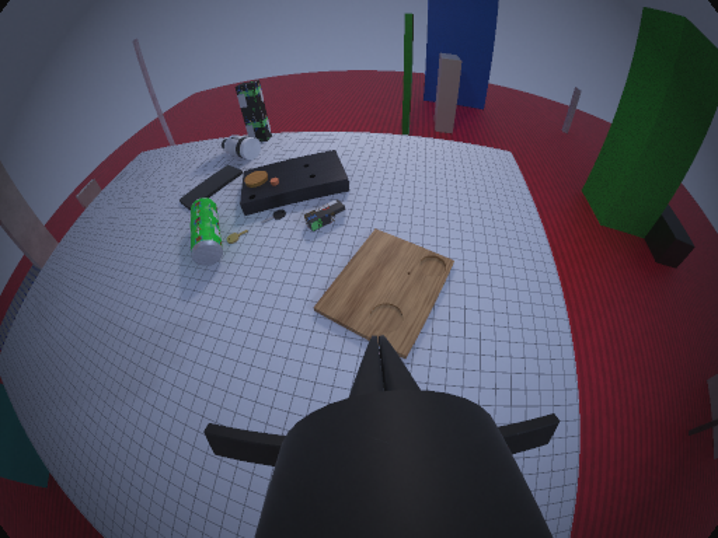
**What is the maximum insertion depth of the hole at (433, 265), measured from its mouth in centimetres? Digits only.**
0.5

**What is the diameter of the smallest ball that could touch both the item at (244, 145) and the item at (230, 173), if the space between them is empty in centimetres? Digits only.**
3.0

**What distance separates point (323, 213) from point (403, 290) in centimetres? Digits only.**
18.1

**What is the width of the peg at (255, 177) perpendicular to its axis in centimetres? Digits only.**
4.7

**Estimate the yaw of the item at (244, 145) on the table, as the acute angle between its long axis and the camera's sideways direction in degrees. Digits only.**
31

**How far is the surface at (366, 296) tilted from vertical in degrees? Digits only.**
90

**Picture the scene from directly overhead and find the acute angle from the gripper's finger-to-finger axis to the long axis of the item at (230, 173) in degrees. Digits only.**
54

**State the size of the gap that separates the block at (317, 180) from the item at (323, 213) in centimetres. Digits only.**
4.2

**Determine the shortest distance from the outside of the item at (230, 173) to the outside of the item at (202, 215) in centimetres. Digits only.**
5.8

